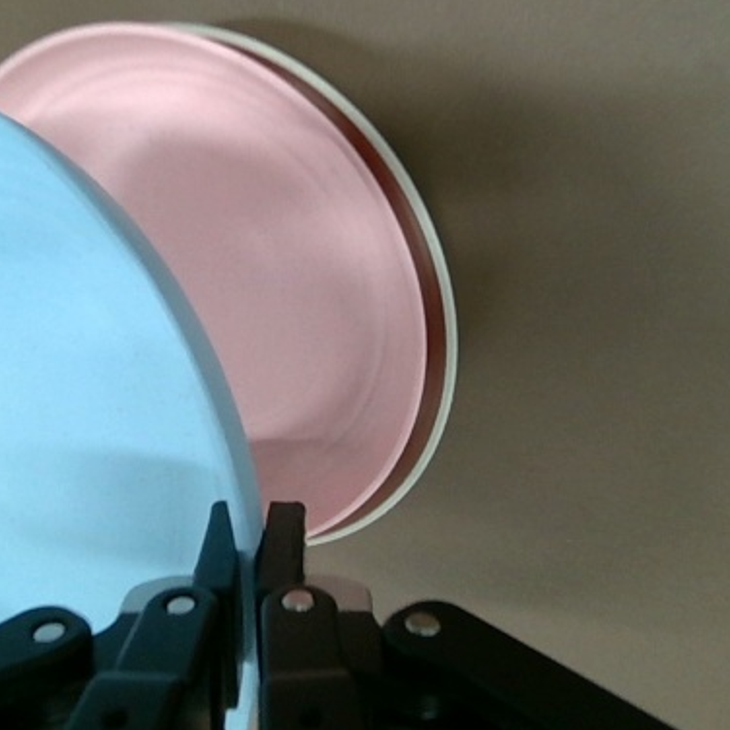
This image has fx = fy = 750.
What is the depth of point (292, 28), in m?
0.244
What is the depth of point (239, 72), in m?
0.235
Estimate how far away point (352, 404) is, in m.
0.254
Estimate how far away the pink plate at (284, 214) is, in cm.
24.3
